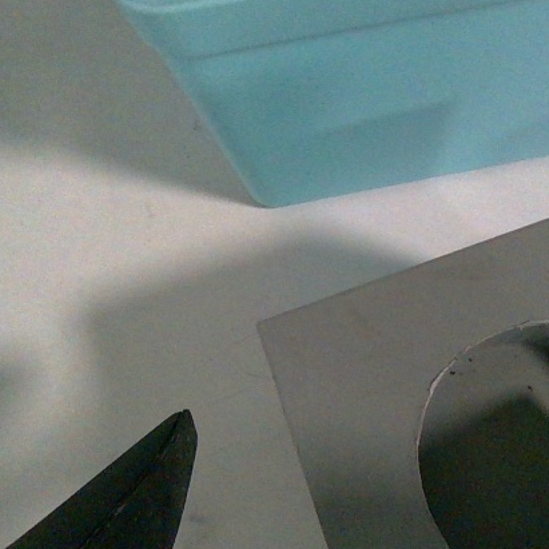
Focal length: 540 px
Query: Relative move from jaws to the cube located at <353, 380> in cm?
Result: 0.9 centimeters left, 0.8 centimeters up, 0.2 centimeters forward
